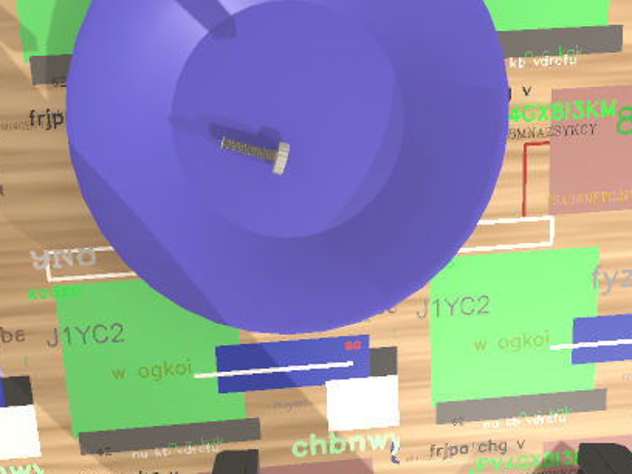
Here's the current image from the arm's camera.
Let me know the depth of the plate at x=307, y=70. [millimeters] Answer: Roughly 223 mm.
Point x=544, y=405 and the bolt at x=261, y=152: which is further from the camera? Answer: That's point x=544, y=405.
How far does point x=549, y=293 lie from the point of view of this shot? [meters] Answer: Roughly 0.258 m.
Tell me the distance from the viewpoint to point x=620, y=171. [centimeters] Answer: 25.1 cm.
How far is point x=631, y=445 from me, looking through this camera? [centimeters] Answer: The depth is 27.7 cm.
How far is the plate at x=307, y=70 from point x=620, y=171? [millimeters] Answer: 138 mm
